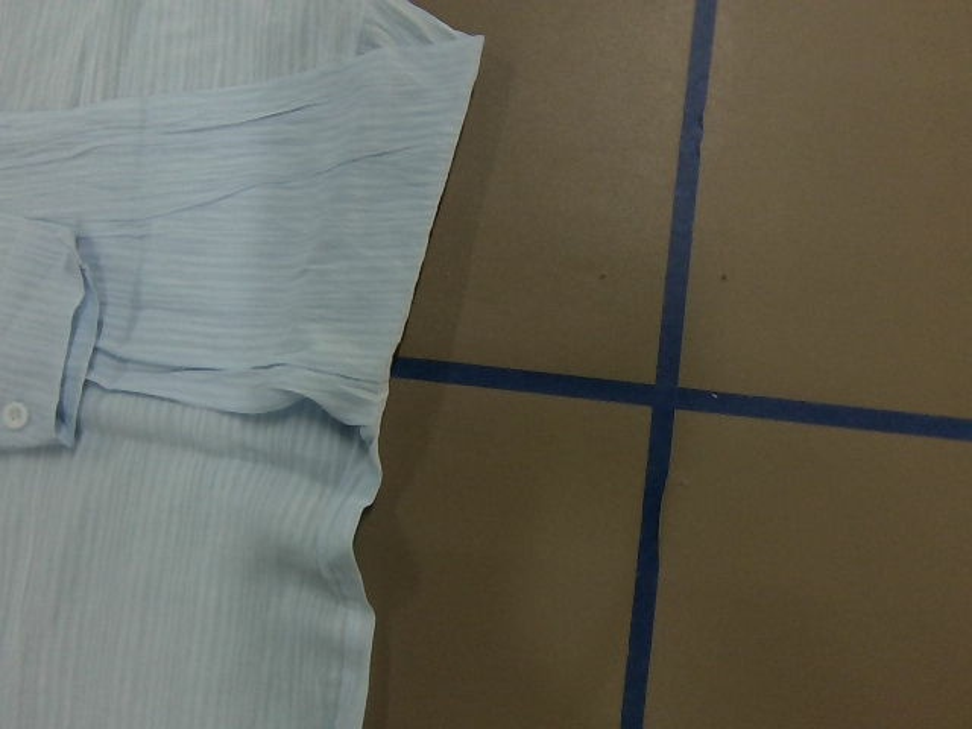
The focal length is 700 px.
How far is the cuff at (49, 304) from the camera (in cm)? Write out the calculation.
Real span: about 10.4 cm
Opposite edges: (49, 224), (49, 444)
Span in the image = 444 - 224 = 220 px
Depth = focal length * real span / span in the image = 700 * 10.4 / 220 = 33.1 cm
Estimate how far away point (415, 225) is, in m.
0.313
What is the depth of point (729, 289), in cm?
31.6
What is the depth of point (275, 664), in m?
0.307
